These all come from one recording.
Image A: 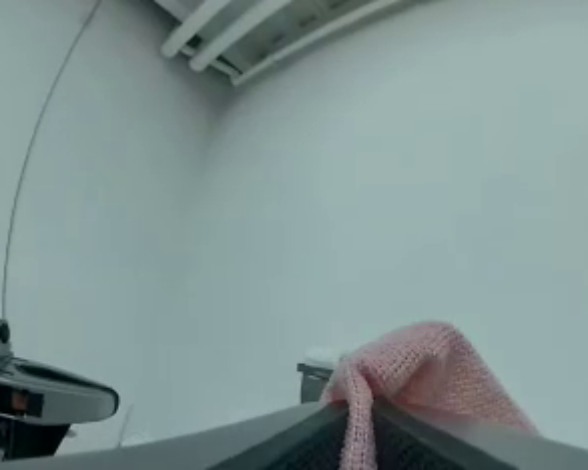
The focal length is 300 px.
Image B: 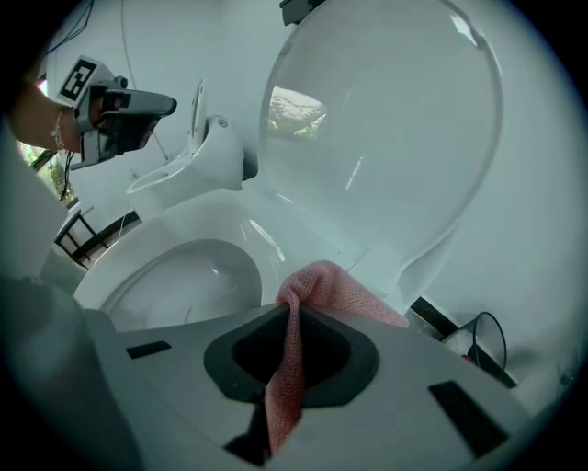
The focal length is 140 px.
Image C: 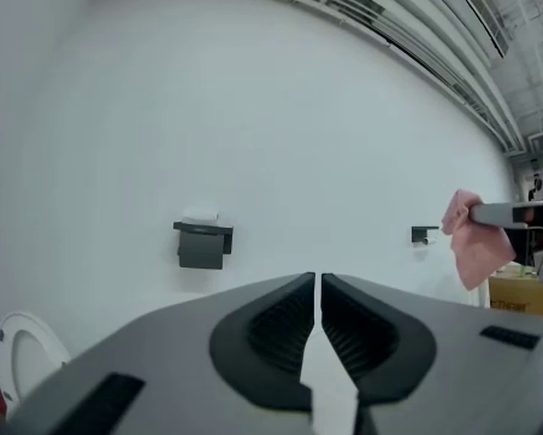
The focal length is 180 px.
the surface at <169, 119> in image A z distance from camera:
166 centimetres
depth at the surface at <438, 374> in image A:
10 centimetres
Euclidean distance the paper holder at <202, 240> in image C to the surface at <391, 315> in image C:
56 centimetres
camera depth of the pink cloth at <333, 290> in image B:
11 centimetres
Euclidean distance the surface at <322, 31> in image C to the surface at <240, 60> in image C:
66 centimetres
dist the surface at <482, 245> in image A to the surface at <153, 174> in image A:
154 centimetres
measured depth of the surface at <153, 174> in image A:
156 centimetres
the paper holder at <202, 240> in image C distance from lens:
56 centimetres
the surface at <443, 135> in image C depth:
102 centimetres
